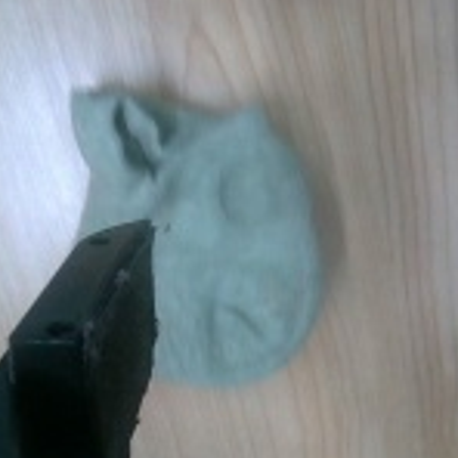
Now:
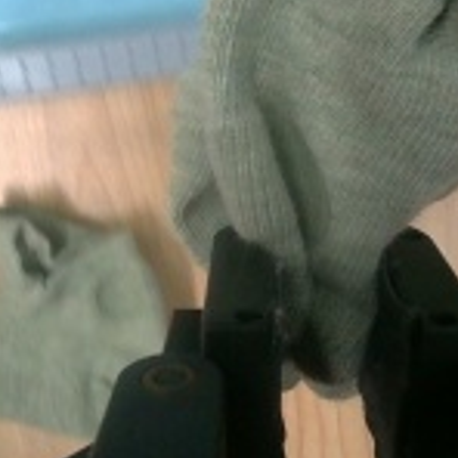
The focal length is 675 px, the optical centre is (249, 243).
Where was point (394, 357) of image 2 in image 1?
on the gripper
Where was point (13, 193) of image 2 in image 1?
[107, 78]
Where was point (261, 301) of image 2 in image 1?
on the gripper
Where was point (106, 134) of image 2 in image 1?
out of view
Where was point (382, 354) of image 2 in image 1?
on the gripper
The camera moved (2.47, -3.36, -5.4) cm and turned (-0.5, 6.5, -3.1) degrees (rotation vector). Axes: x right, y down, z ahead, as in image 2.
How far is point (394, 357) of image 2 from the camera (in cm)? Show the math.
Match in image 1: it moves with the camera, so can't triangulate
Depth by eye ~ 8.2 cm
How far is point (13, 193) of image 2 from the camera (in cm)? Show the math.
Match in image 1: (107, 78)
Lens distortion: small
Without the rotation = (107, 78) rotated by (0.5, -6.5, 3.1) degrees = (34, 57)
Parallax in y = 57 - 193 = -136 px
Pixels from centre = 57 - 243 = -186 px
Depth = (focal length * move down - pixels from centre * move ahead) / parallax = (675 * (-3.36) - (-186) * (-5.4)) / (-136) = (-2268 - 1004.4) / (-136) = -3272.4 / (-136) = 24.1 cm
